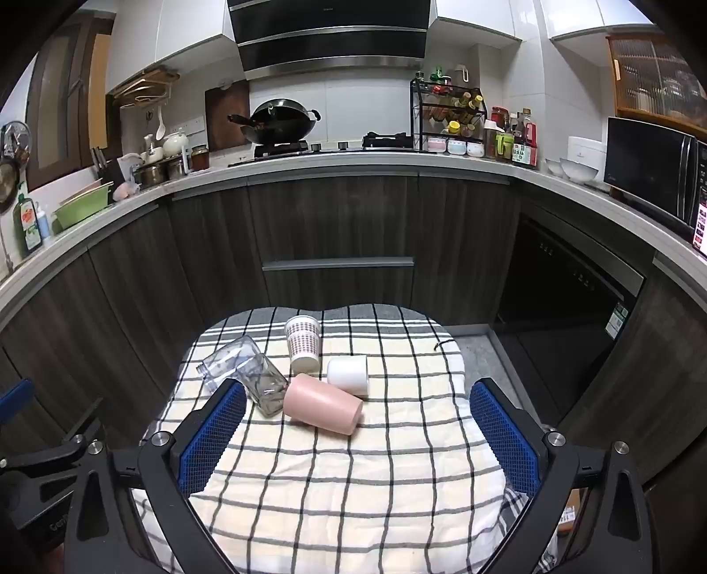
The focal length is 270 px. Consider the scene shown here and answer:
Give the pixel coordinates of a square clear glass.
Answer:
[267,389]

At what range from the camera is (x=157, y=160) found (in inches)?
41.26

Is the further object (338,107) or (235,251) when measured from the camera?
(338,107)

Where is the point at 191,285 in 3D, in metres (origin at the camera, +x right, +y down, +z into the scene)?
(-0.757, -0.087, 1.074)

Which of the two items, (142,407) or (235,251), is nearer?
(142,407)

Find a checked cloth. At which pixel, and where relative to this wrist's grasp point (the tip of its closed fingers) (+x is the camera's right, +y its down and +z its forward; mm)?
[354, 464], offset (-6, 195, 217)

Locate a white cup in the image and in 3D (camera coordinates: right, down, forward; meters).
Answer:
(349,375), at (-0.013, 0.112, 0.422)

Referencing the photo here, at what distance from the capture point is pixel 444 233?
3.161 ft

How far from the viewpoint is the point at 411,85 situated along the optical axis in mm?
1028

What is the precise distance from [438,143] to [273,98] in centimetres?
89.3

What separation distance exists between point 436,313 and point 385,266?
1.107ft

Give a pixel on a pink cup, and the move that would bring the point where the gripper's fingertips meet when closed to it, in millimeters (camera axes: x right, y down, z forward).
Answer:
[323,404], offset (-51, 108, 242)

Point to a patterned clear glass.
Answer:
(230,360)

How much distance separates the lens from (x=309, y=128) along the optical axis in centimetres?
97.5

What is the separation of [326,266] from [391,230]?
0.930ft

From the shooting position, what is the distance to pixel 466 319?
1.20 meters

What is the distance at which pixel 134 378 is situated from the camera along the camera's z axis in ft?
2.22

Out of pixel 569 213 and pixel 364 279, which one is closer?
pixel 569 213

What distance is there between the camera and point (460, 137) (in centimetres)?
101.3

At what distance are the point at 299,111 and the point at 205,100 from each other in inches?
29.42

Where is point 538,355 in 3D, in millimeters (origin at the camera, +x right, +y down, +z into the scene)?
(631, 178, 786)

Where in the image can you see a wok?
(283, 118)

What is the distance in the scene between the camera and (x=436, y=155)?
78.5 cm
